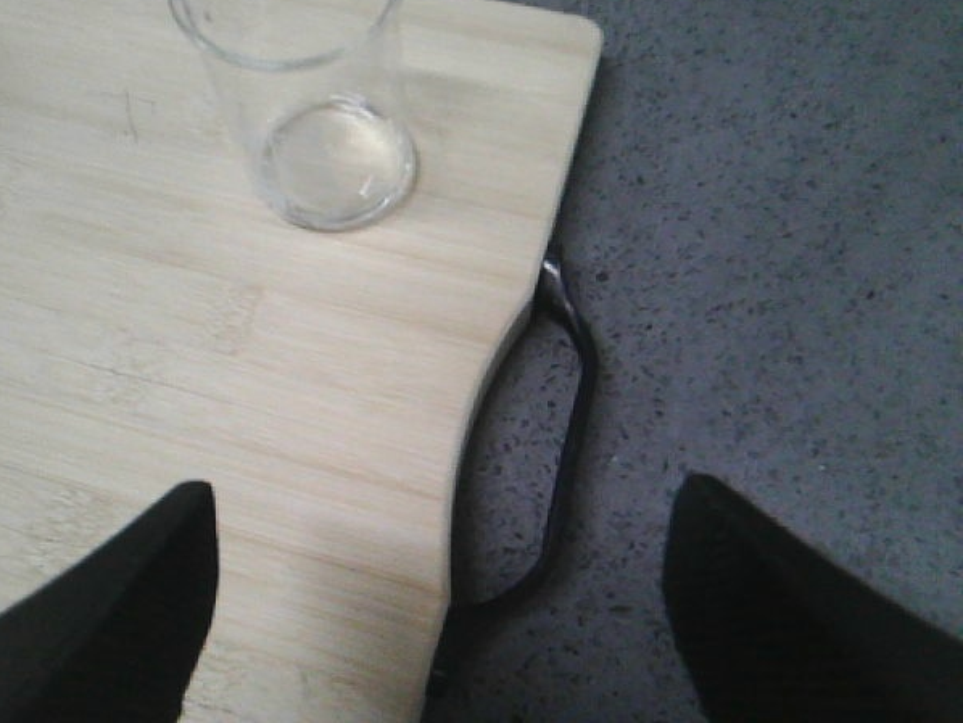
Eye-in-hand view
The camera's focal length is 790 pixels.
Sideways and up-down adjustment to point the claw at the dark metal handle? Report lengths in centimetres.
right 0.3 cm, down 4.8 cm

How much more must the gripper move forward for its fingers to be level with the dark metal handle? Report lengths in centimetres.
3.7 cm

